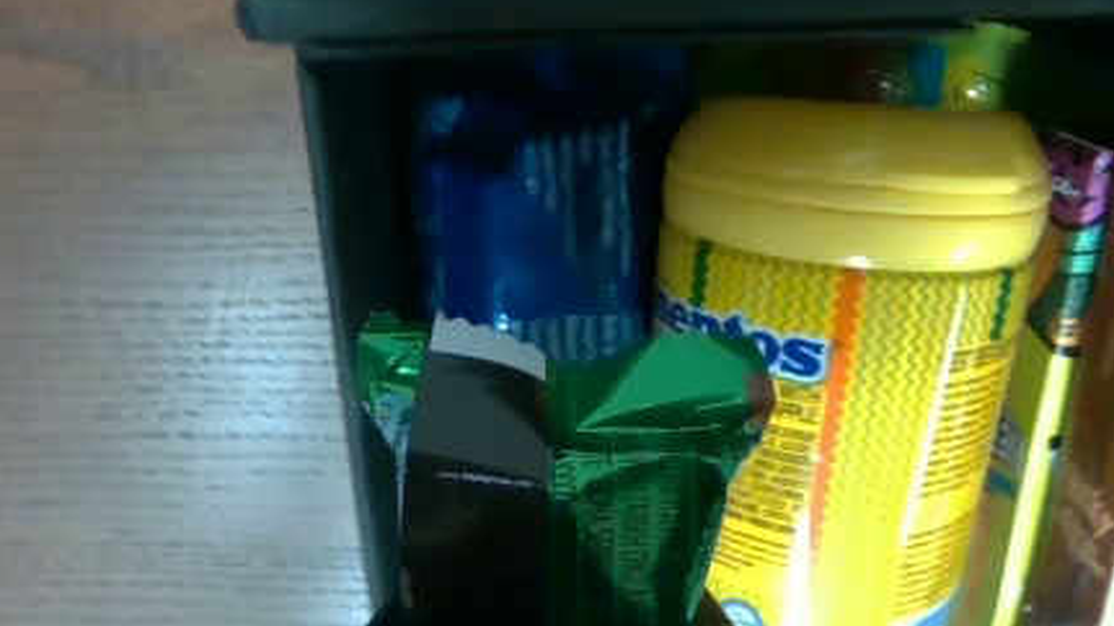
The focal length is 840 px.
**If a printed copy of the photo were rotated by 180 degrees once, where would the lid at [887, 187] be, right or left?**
left

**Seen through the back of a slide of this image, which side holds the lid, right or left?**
left

